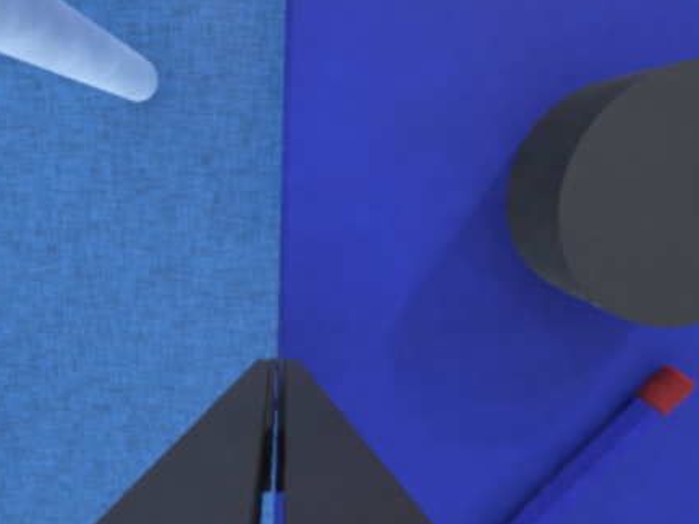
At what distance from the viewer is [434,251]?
0.460 feet

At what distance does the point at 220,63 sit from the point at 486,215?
0.978 meters

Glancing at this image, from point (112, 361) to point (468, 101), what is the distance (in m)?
1.158

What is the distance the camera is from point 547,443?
0.159 m

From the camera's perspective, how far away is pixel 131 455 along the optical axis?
3.742ft

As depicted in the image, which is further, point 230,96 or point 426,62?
point 230,96

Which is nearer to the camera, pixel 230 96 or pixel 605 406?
pixel 605 406

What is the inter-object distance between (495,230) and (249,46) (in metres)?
0.977

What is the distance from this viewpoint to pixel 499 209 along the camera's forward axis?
0.140 meters

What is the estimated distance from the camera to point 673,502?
0.170m

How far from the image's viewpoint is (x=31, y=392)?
1.070m

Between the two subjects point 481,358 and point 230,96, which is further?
point 230,96

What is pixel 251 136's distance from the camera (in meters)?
1.015

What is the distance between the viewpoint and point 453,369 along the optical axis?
0.149 m

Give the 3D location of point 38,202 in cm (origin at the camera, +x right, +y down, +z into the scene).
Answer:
(-69.1, -13.2, 98.0)

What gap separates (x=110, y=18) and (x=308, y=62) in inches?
40.76

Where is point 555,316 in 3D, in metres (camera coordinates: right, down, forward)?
(0.060, 0.016, 0.150)
